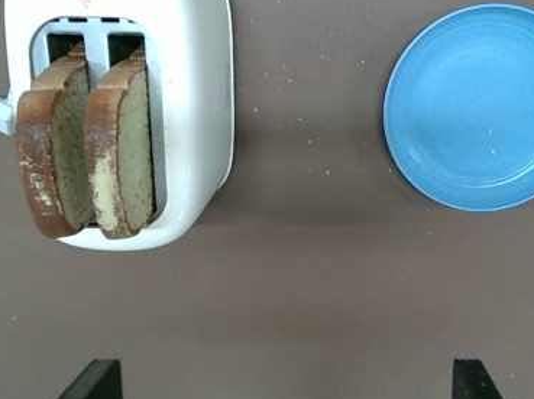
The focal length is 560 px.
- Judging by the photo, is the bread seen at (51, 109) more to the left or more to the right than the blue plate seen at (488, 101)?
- left
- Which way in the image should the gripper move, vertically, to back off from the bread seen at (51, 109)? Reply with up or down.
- down
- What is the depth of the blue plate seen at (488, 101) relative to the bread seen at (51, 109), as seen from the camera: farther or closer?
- farther
